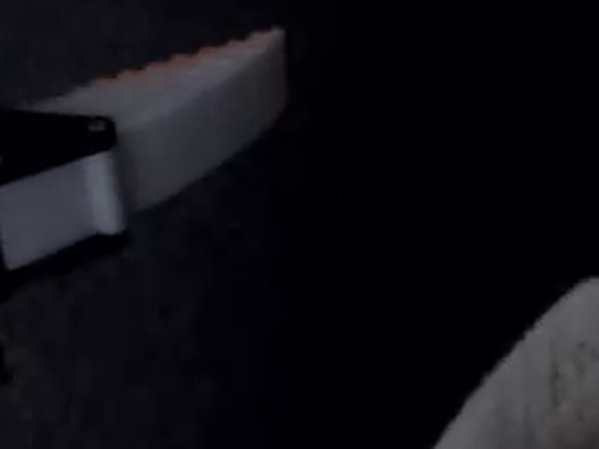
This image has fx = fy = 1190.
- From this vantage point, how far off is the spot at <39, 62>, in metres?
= 0.402
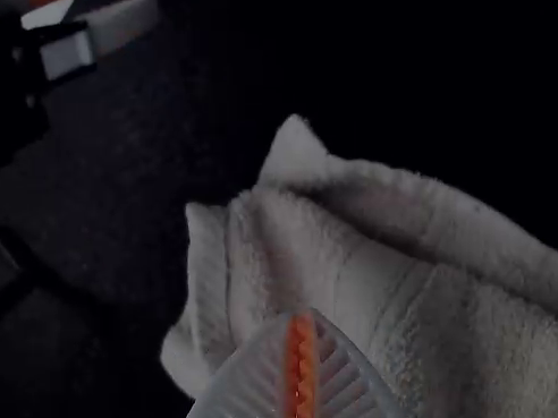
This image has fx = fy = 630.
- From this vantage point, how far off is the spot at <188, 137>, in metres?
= 0.326
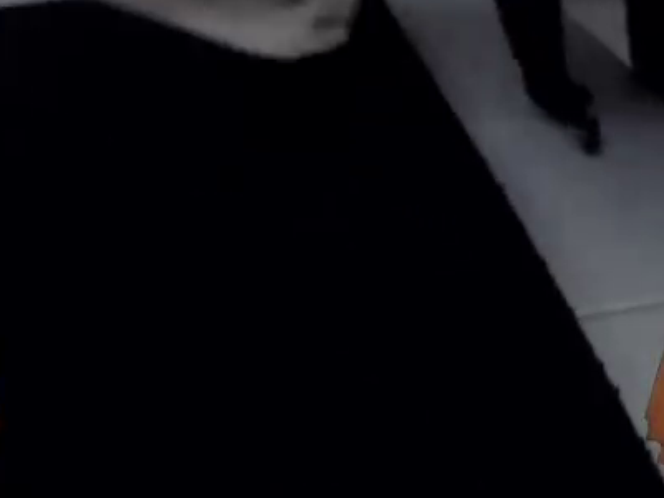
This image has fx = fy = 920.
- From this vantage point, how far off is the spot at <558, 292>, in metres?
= 0.446
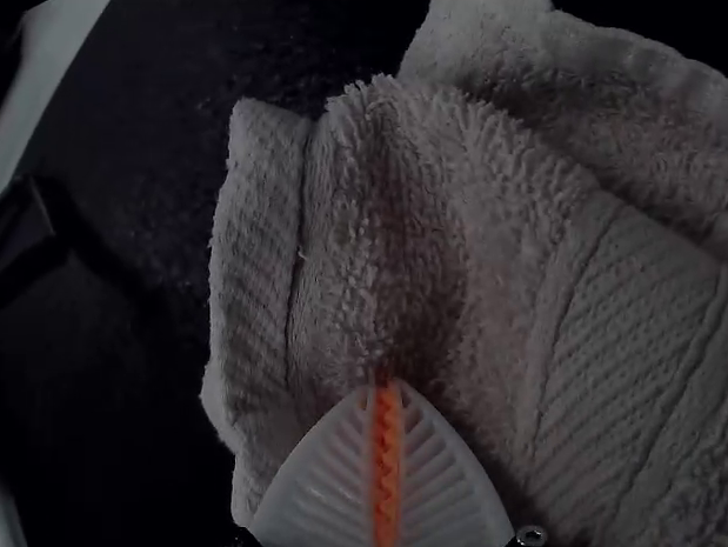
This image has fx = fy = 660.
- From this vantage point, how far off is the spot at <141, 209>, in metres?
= 0.259
